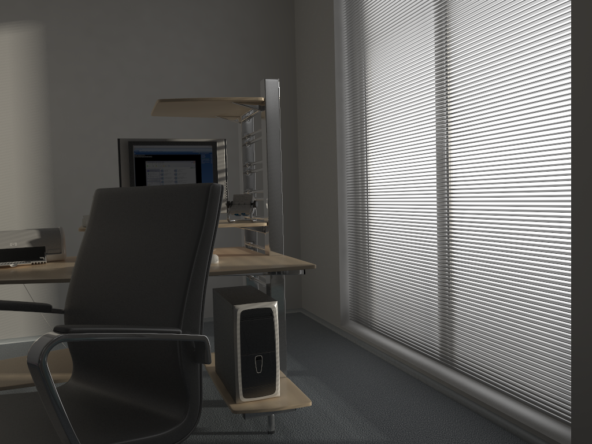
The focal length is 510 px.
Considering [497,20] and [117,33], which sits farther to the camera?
[117,33]

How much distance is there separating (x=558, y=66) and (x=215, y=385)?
2039 millimetres

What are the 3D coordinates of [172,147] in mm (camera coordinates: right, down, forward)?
(-604, -363, 2508)

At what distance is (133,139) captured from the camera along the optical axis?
2469mm

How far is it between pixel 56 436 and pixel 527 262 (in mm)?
1850

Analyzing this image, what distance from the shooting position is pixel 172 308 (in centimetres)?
119

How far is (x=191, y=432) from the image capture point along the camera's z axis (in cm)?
119

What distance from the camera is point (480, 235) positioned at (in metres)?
2.40

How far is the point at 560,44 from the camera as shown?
1967 millimetres

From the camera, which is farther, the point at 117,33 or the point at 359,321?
the point at 117,33

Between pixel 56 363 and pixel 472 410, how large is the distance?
1.91 metres

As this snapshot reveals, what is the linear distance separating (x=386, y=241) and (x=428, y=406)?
110cm

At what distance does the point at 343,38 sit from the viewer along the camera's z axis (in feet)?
12.1

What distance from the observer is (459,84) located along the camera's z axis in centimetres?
254

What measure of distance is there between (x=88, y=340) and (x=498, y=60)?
2070 millimetres

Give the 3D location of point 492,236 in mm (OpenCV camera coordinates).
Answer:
(888, 67, 2321)

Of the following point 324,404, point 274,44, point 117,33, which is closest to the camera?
point 324,404

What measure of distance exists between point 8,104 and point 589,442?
397 cm

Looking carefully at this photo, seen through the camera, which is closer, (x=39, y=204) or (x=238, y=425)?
(x=238, y=425)

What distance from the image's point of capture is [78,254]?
1473 millimetres

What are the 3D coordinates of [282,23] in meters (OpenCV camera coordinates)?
(-0.11, -1.69, 4.36)

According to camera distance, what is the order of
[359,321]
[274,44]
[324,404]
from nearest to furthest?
[324,404]
[359,321]
[274,44]

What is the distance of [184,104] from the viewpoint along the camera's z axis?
8.01 feet
